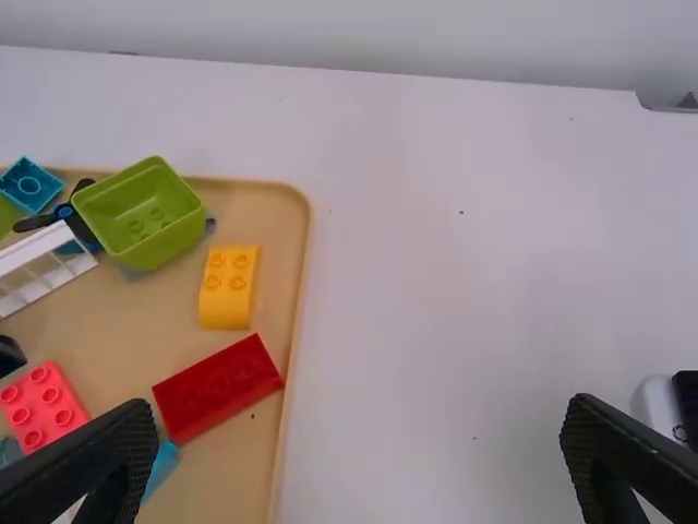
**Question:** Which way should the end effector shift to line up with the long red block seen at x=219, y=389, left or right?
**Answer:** left

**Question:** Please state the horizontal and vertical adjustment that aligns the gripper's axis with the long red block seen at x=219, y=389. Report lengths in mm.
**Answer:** 78 left; 93 down

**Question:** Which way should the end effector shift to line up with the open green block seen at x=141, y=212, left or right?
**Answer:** left

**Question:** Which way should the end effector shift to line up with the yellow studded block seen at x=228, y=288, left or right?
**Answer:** left

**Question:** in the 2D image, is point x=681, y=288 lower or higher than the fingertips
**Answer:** higher

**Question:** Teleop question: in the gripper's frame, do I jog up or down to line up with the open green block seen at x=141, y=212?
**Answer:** down

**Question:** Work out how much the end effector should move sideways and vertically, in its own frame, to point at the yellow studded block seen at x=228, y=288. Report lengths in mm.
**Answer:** 84 left; 61 down

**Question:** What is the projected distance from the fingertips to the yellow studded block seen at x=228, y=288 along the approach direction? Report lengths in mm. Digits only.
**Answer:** 169

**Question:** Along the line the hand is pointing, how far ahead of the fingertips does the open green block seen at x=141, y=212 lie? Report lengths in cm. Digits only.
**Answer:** 21.6

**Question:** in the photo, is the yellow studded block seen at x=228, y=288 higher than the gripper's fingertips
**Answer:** yes

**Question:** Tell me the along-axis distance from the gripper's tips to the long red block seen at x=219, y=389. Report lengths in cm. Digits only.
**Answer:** 11.2

